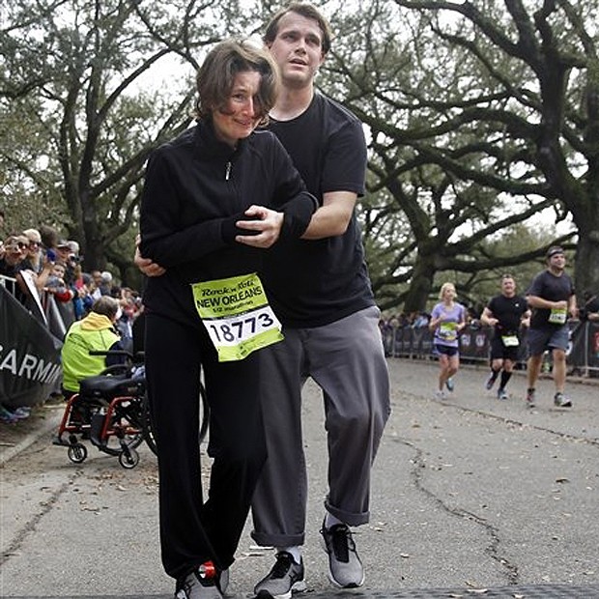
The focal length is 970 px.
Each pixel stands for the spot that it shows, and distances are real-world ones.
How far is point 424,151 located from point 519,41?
4957 millimetres

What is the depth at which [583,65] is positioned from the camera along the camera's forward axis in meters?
22.9

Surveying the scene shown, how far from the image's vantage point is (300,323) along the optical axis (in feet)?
11.8

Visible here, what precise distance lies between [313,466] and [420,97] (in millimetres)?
22426

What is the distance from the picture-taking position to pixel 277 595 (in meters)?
3.38

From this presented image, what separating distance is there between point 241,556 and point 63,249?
778 centimetres

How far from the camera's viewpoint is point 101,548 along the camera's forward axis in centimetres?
444

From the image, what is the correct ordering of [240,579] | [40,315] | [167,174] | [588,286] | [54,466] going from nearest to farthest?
1. [167,174]
2. [240,579]
3. [54,466]
4. [40,315]
5. [588,286]

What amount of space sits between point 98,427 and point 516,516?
3.59 m

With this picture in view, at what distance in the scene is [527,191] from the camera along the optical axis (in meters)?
26.1

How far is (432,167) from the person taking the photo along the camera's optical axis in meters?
41.1

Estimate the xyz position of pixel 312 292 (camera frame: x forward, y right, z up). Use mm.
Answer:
(3586, 48, 27)

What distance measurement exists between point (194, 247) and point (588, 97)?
25.1 metres

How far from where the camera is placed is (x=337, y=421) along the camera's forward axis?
11.6 ft

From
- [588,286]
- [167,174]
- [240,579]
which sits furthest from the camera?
[588,286]

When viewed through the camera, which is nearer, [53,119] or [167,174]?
[167,174]

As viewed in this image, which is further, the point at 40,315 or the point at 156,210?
the point at 40,315

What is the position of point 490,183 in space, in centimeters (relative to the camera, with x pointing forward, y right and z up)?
(2752, 543, 332)

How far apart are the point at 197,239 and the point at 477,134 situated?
28069mm

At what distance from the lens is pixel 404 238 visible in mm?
50281

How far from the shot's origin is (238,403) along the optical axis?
3.24m

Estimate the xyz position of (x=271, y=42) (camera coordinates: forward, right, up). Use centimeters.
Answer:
(372, -11, 99)

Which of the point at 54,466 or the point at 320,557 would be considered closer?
the point at 320,557
